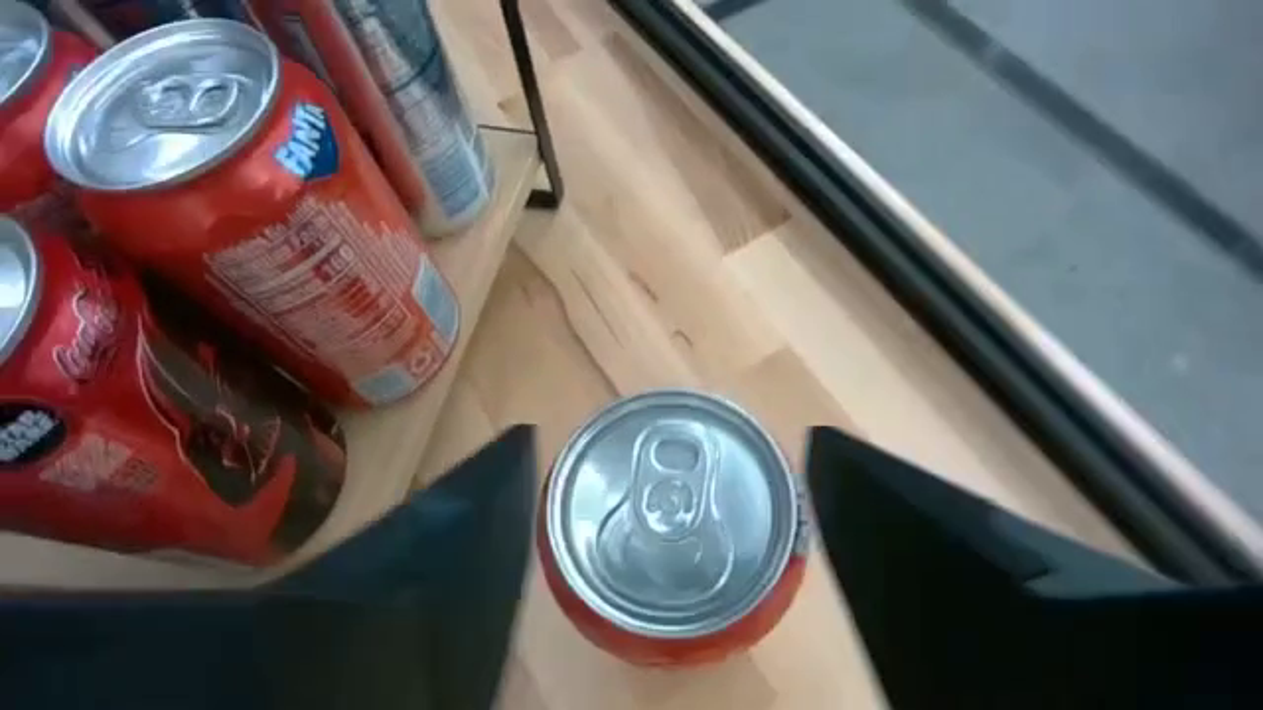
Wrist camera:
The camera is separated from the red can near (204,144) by 141 mm.
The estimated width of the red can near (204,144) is 58 mm.
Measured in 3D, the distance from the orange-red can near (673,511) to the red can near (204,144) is 132 mm.
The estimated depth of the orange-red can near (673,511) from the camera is 140 mm.
